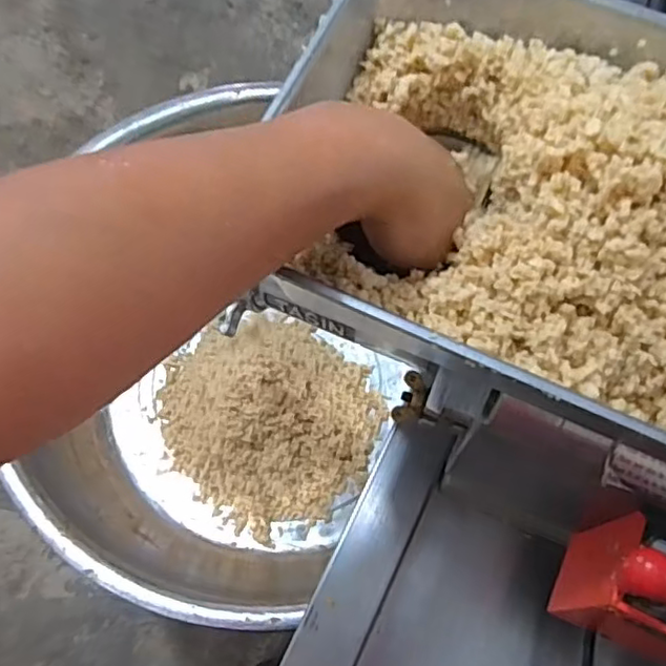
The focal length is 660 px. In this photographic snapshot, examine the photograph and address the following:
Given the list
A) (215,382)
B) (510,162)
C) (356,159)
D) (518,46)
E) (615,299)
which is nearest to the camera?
(356,159)

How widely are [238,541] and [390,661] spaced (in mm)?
410

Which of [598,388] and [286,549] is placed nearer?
[598,388]

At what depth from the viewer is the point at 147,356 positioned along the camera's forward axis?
0.221 m

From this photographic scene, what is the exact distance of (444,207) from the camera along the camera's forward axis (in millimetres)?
301

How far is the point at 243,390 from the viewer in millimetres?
798

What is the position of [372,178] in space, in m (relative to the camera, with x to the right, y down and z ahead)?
(0.015, -0.056, 0.260)

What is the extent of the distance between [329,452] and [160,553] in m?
0.283

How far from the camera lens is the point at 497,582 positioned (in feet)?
1.663

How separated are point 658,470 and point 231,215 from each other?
0.260 metres

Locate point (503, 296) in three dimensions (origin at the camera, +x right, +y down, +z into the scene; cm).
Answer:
(7.5, -1.4, 29.7)

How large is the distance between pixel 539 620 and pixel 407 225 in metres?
0.367

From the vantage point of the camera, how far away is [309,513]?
0.863 meters

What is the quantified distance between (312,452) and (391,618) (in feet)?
1.222

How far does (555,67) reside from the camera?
0.337m

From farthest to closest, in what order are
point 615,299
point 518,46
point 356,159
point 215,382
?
1. point 215,382
2. point 518,46
3. point 615,299
4. point 356,159

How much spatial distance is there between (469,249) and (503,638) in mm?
342

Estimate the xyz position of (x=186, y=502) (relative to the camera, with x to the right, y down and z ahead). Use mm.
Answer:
(-198, 231, 857)

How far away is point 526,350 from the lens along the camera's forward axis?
301 millimetres

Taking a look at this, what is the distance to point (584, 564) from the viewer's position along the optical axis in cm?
40.3

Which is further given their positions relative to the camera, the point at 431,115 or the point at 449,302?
the point at 431,115

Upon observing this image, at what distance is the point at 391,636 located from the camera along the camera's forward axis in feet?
1.576

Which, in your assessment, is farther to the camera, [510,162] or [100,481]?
[100,481]
